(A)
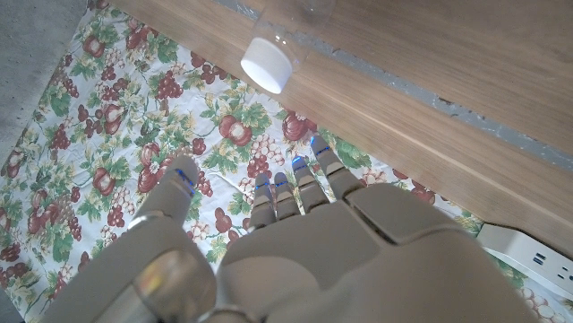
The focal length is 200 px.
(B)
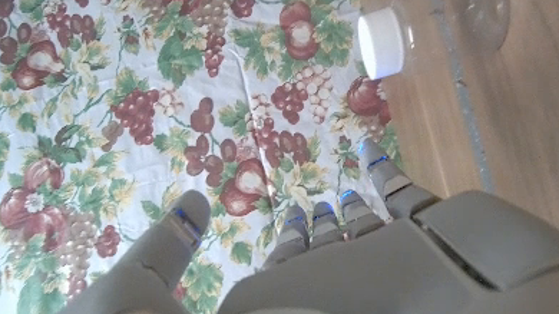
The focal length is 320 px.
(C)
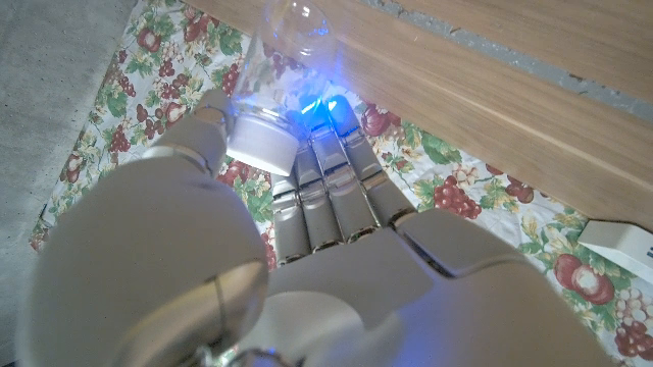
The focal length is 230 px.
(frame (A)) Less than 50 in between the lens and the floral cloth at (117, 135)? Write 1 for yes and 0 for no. 1
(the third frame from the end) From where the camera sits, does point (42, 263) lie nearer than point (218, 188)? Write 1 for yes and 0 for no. 0
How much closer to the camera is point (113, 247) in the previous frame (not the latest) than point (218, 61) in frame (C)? 3.3 in
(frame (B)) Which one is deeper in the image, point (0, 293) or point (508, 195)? point (0, 293)
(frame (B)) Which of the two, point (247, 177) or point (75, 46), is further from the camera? point (75, 46)
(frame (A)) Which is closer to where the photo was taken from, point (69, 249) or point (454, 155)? point (454, 155)
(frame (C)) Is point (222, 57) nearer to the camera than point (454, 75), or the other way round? point (454, 75)
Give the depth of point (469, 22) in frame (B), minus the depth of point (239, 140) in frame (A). -11.4 in
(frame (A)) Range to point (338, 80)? 10.0 in
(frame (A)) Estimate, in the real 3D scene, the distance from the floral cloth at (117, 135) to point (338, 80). 25.5 in
